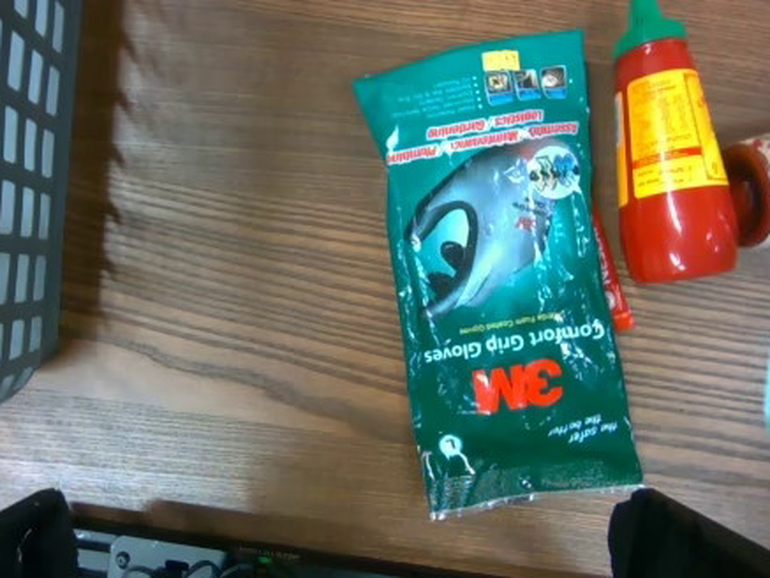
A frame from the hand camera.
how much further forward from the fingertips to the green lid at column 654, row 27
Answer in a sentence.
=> The axial distance from the jaws to the green lid at column 654, row 27 is 12.0 in.
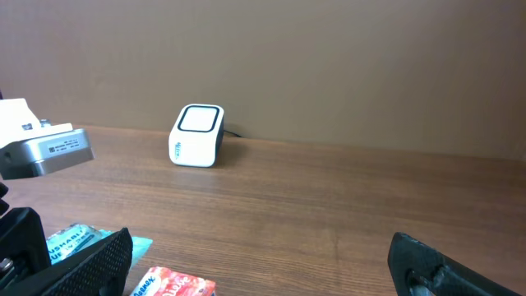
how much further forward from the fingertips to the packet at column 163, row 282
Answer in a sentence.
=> The axial distance from the jaws to the packet at column 163, row 282 is 4.2 in.
